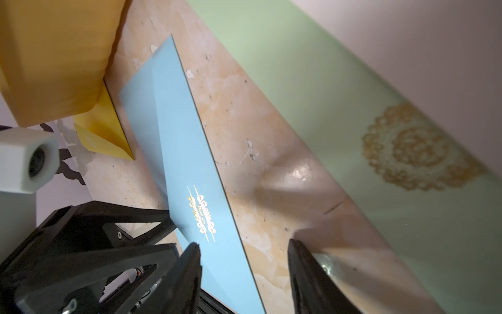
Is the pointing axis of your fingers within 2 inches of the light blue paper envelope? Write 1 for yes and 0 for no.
0
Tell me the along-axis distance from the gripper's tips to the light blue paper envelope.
Around 2.9 inches.
